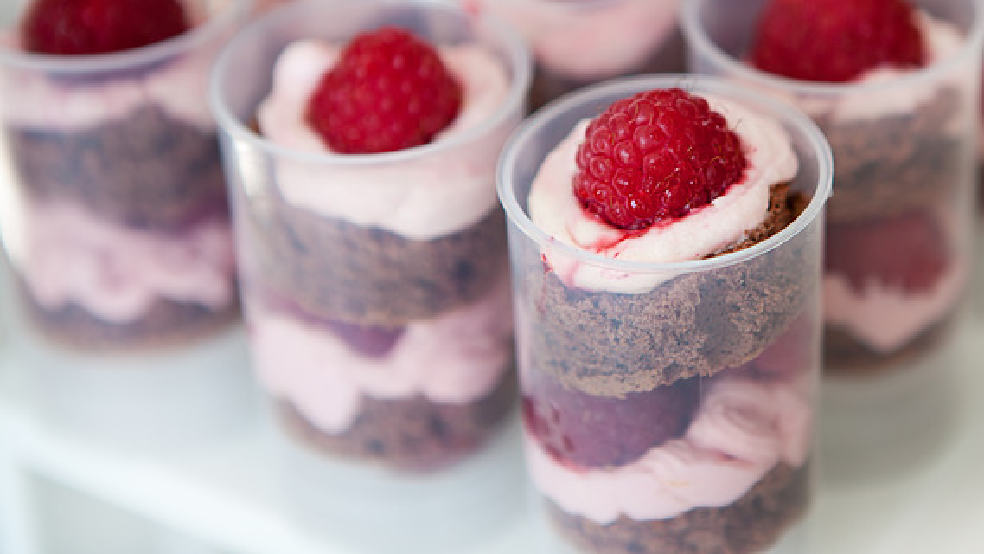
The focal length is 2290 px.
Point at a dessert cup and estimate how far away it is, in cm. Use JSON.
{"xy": [374, 239], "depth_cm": 33.4}
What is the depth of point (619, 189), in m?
0.313
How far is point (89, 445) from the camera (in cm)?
38.9
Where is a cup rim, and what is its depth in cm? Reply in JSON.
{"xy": [642, 85], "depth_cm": 33.6}
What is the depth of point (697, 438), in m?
0.318
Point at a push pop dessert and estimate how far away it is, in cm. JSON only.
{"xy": [668, 315], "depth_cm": 30.7}
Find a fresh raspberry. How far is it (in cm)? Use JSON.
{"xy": [834, 23], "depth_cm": 35.2}
